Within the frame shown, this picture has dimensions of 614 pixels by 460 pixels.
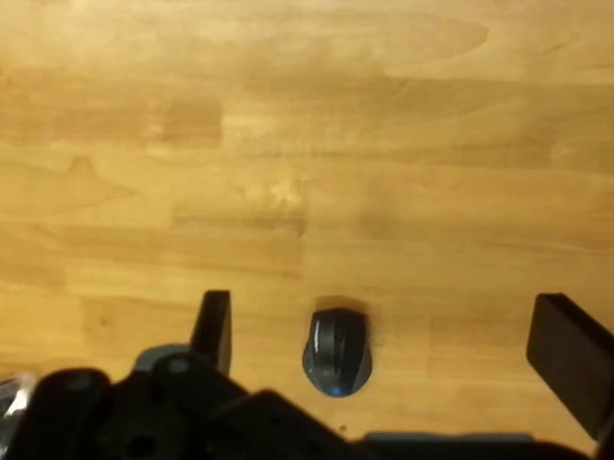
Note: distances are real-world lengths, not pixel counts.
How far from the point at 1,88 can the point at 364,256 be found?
0.376m

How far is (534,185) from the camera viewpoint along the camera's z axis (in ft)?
1.717

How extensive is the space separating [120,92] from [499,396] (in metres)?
0.484

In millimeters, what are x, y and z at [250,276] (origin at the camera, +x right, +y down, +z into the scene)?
(-57, 47, 557)

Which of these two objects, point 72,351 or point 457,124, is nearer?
point 457,124

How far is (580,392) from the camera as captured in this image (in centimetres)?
13.8

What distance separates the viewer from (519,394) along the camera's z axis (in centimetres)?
58.9

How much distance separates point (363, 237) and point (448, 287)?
97mm

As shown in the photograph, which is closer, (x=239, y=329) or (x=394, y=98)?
(x=394, y=98)

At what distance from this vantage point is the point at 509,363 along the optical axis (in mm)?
579

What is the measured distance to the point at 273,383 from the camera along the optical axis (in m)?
0.593

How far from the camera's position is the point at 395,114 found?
0.507 meters

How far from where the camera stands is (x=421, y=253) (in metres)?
0.545

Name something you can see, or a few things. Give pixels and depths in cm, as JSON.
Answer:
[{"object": "mouse", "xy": [337, 349], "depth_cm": 54.2}]

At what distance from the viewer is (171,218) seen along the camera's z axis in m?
0.541

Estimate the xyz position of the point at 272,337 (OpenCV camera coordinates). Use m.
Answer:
(-0.036, 0.112, 0.577)

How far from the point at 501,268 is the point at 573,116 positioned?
14.9 cm

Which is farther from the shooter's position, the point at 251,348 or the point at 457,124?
the point at 251,348
